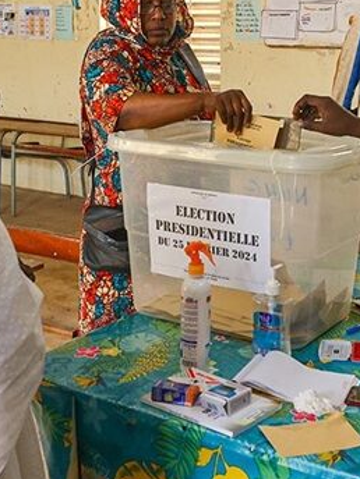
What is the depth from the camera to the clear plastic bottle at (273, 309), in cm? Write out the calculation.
Edges: (272, 264), (275, 350)
Real size across the view ≈ 18.7 cm
Size in the image = sqrt((275 - 272)^2 + (350 - 264)^2) = 86 px
Focal length ≈ 770 px
Depth = focal length * real size / size in the image = 770 * 18.7 / 86 = 167.4 cm
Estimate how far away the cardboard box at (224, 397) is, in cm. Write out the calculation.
Edges: (197, 399), (251, 399)
Real size across the view ≈ 10.0 cm
Size in the image = 251 - 197 = 54 px
Depth = focal length * real size / size in the image = 770 * 10.0 / 54 = 142.6 cm
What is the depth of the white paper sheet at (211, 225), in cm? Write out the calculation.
Edges: (148, 238), (271, 238)
Real size across the view ≈ 27.7 cm
Size in the image = 271 - 148 = 123 px
Depth = focal length * real size / size in the image = 770 * 27.7 / 123 = 173.4 cm
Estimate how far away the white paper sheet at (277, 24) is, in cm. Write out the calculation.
Edges: (260, 24), (298, 24)
Real size across the view ≈ 25.7 cm
Size in the image = 298 - 260 = 38 px
Depth = focal length * real size / size in the image = 770 * 25.7 / 38 = 520.8 cm
